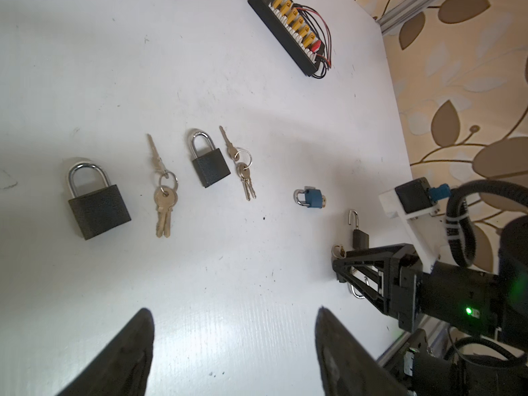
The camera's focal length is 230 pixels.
- horizontal and vertical end effector correction for the large black padlock: left: 10 cm; up: 1 cm
- the large black padlock offset from the gripper tips along pointing direction: 8 cm
